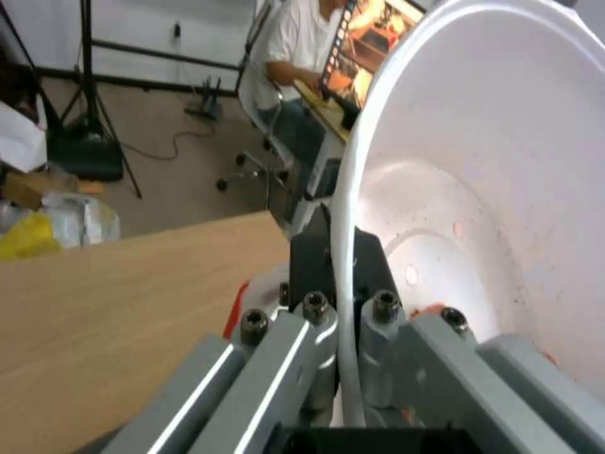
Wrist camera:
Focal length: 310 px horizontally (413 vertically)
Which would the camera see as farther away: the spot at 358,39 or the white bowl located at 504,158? The spot at 358,39.
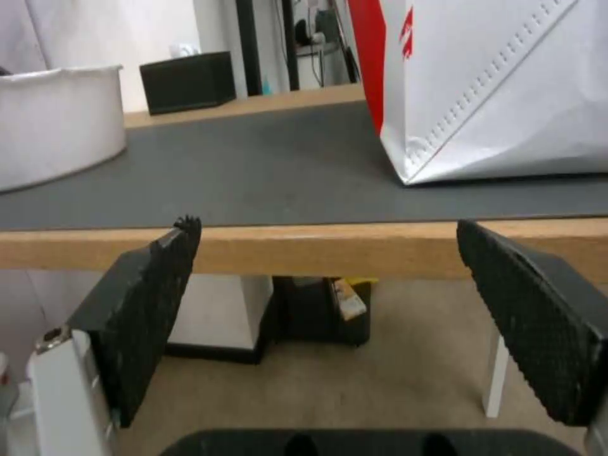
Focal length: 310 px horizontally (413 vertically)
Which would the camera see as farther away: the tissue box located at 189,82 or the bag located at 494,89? The tissue box.
